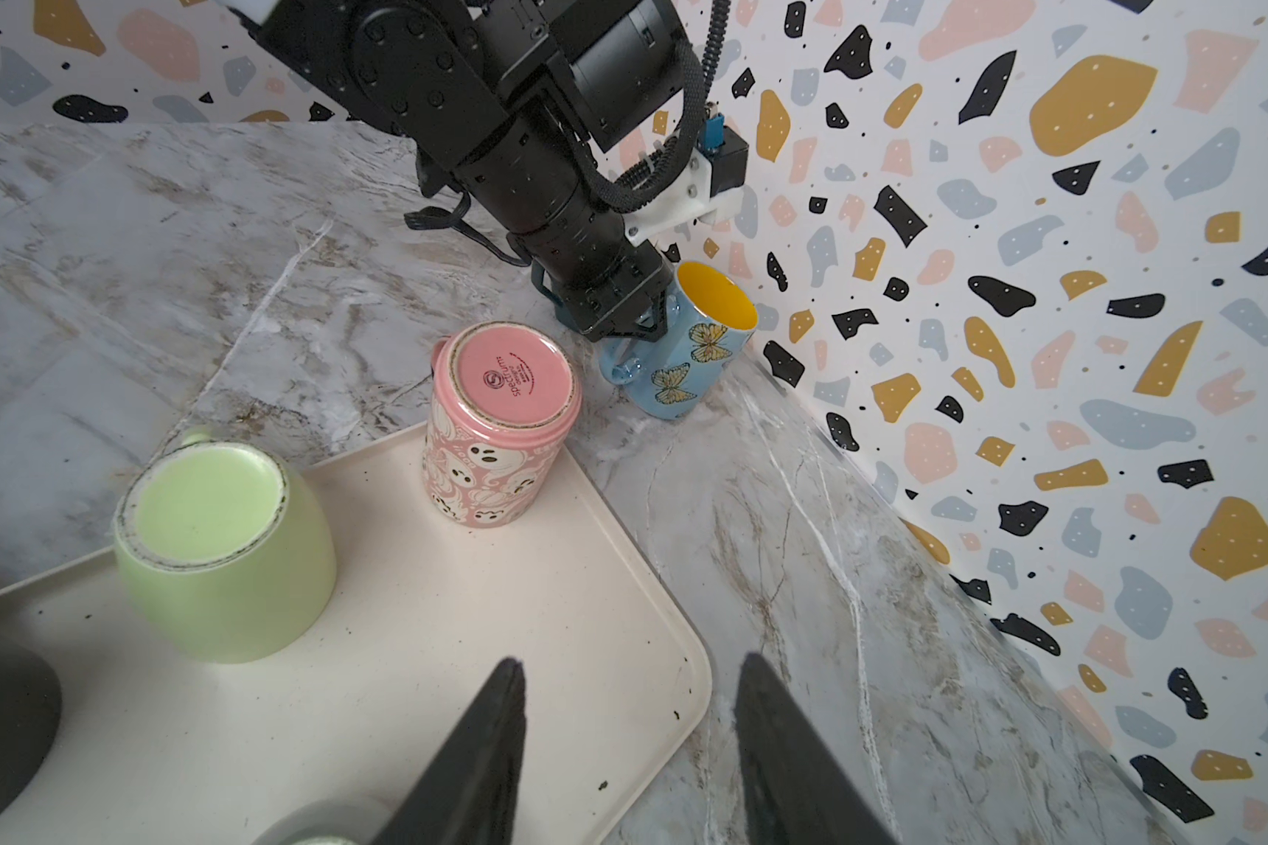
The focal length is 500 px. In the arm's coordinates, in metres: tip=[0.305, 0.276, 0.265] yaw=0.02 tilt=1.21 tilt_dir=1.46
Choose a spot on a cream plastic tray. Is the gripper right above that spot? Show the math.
Cream plastic tray: pixel (194, 750)
Going straight down, the gripper lands at: (469, 802)
Offset right in the image ≈ -0.135 m
Offset up in the image ≈ 0.016 m
Image right, in the arm's axes = (cos(yaw), sin(yaw)) = (cos(0.02), sin(0.02)) = (1.000, 0.020)
Image up, in the arm's axes = (-sin(yaw), cos(yaw)) = (-0.020, 1.000)
Move = offset right · image right + offset up · image up = -0.135 · (1.000, 0.020) + 0.016 · (-0.020, 1.000) = (-0.135, 0.013) m
Target = tip + move = (0.305, 0.276) + (-0.135, 0.013) = (0.170, 0.289) m
Distance to move = √((-0.135)² + 0.013²) = 0.136 m
Lined up (within 0.02 m)? 0.136 ≥ 0.02, so no
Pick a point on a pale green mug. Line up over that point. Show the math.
Pale green mug: pixel (223, 545)
Going straight down, the gripper lands at: (469, 802)
Offset right in the image ≈ -0.127 m
Offset up in the image ≈ 0.071 m
Image right, in the arm's axes = (cos(yaw), sin(yaw)) = (cos(0.02), sin(0.02)) = (1.000, 0.020)
Image up, in the arm's axes = (-sin(yaw), cos(yaw)) = (-0.020, 1.000)
Move = offset right · image right + offset up · image up = -0.127 · (1.000, 0.020) + 0.071 · (-0.020, 1.000) = (-0.128, 0.068) m
Target = tip + move = (0.305, 0.276) + (-0.128, 0.068) = (0.177, 0.344) m
Distance to move = √((-0.128)² + 0.068²) = 0.145 m
Lined up before moving (within 0.02 m)? 0.145 ≥ 0.02, so no
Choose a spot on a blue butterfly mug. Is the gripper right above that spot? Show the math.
Blue butterfly mug: pixel (666, 373)
Going straight down, the gripper lands at: (469, 802)
Offset right in the image ≈ 0.099 m
Offset up in the image ≈ 0.271 m
Image right, in the arm's axes = (cos(yaw), sin(yaw)) = (cos(0.02), sin(0.02)) = (1.000, 0.020)
Image up, in the arm's axes = (-sin(yaw), cos(yaw)) = (-0.020, 1.000)
Move = offset right · image right + offset up · image up = 0.099 · (1.000, 0.020) + 0.271 · (-0.020, 1.000) = (0.094, 0.273) m
Target = tip + move = (0.305, 0.276) + (0.094, 0.273) = (0.399, 0.549) m
Distance to move = √(0.094² + 0.273²) = 0.289 m
Lined up (within 0.02 m)? 0.289 ≥ 0.02, so no
